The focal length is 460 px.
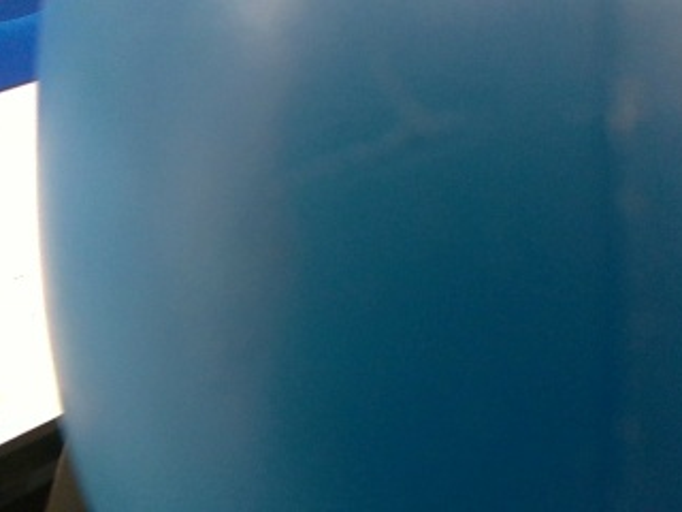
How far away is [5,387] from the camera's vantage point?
17.6cm

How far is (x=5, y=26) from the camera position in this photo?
30.3cm

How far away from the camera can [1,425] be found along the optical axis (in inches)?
6.51

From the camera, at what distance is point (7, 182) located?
0.258 metres

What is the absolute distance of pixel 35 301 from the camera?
203 millimetres

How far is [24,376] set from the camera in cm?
17.9

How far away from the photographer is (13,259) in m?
0.219

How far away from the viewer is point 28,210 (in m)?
0.243
